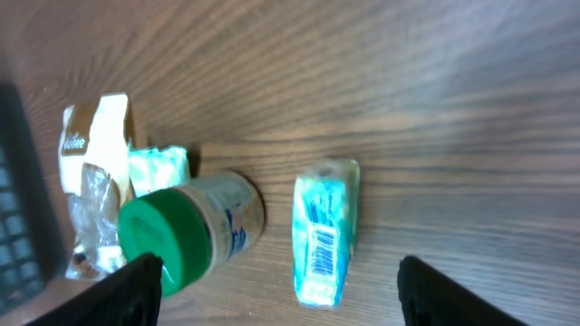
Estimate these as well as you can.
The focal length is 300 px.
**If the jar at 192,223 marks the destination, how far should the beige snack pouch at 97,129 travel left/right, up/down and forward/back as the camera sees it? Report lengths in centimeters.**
14.2 to the right, then 7.1 down, then 12.8 back

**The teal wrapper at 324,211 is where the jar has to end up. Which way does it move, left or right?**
right

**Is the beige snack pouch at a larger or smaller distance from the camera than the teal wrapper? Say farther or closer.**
farther

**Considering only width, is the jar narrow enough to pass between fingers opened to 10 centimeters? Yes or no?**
Yes

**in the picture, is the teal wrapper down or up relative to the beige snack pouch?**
down

